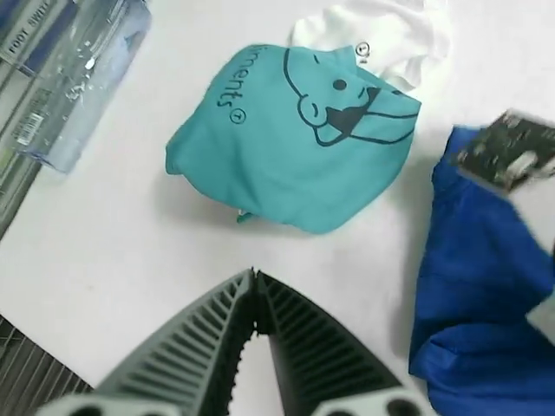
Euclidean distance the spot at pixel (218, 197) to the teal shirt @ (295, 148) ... 3 inches
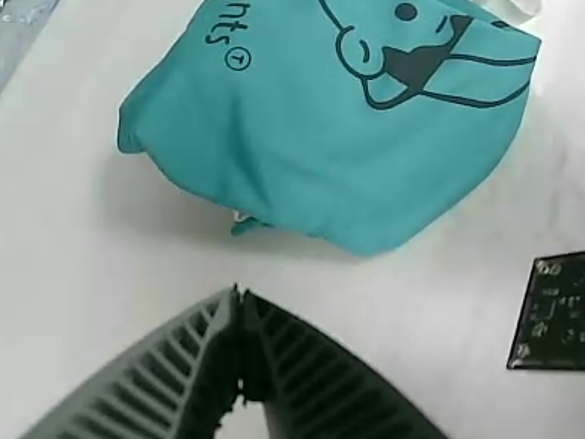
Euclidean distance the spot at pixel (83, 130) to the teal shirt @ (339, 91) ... 7 inches
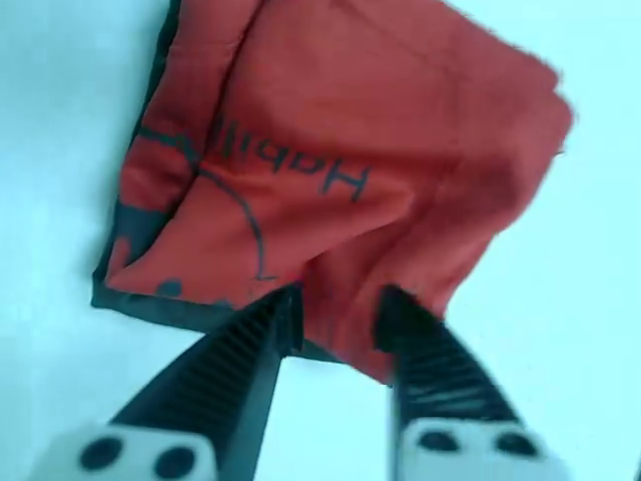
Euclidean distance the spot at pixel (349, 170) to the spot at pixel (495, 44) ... 4 inches
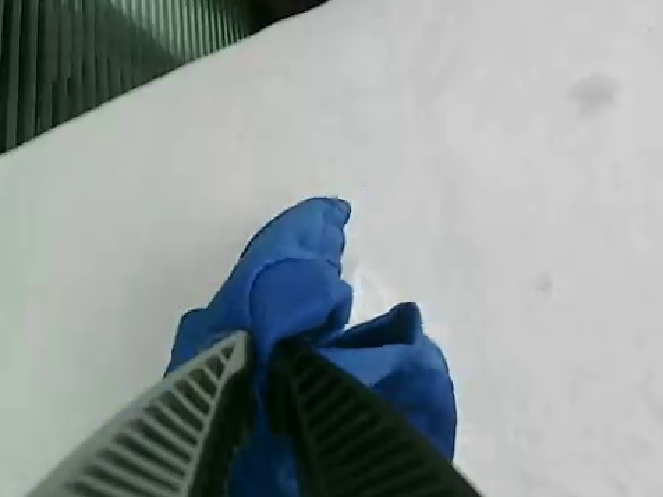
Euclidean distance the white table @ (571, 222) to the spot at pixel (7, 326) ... 14 inches
